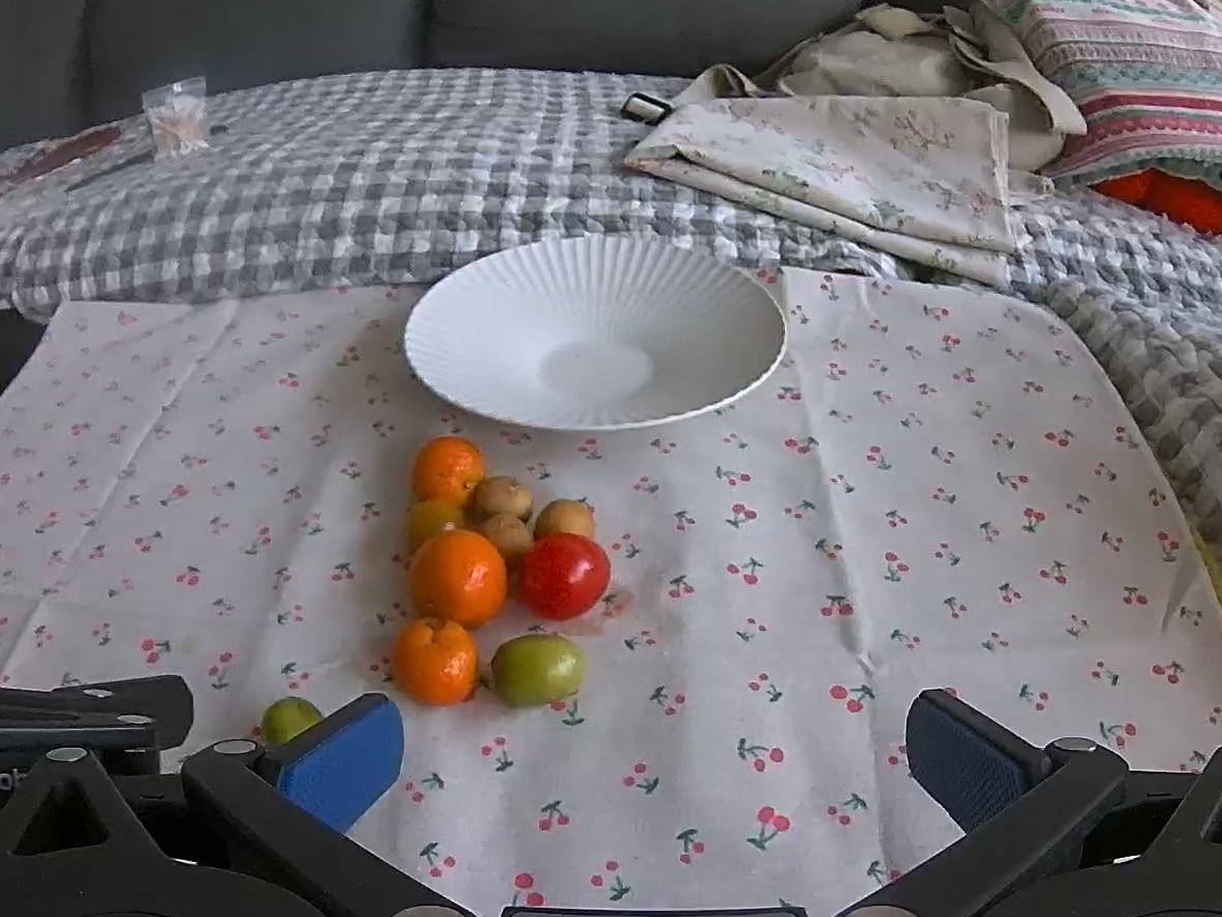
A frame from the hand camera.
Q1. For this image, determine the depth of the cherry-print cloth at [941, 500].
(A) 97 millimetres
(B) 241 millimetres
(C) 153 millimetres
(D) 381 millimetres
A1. (D) 381 millimetres

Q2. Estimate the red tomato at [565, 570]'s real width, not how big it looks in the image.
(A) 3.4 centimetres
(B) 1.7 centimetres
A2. (A) 3.4 centimetres

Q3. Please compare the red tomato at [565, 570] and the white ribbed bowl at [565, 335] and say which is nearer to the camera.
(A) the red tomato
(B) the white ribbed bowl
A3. (A) the red tomato

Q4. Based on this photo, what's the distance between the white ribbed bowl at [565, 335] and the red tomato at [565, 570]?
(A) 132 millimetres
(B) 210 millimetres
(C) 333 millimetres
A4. (B) 210 millimetres

